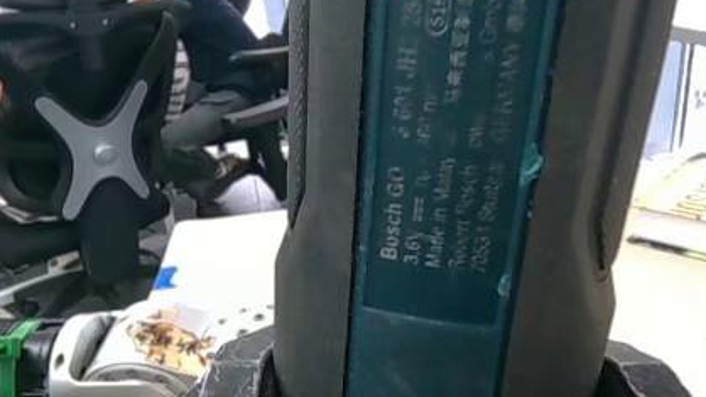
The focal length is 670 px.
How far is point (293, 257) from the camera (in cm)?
6.7
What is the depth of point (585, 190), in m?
0.061
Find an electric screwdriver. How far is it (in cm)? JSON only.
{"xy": [483, 12], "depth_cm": 5.6}
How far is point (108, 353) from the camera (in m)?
0.283
